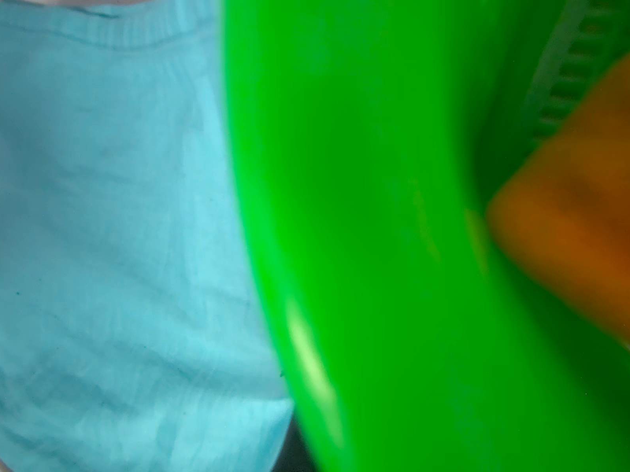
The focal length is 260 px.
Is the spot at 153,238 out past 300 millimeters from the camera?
nope
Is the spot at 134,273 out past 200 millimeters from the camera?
nope
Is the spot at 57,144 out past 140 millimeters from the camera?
yep
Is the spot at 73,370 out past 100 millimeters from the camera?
yep
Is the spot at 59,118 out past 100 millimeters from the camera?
yep
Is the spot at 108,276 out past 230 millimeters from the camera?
nope
